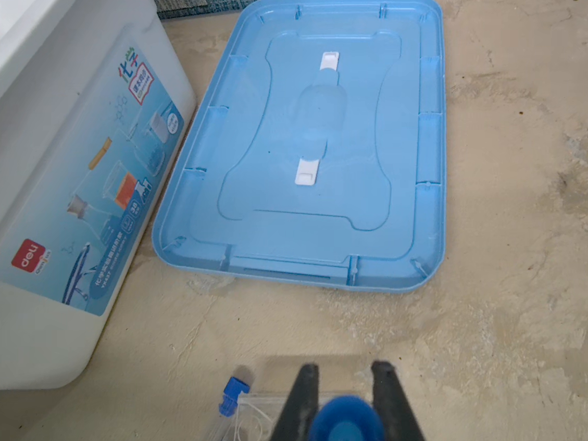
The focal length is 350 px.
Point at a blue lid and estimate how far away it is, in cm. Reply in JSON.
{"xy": [304, 196], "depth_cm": 31.5}
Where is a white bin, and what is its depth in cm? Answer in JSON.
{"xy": [23, 98], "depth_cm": 19.4}
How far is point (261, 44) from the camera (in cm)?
42.0
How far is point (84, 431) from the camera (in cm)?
24.8
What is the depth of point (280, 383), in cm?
25.0
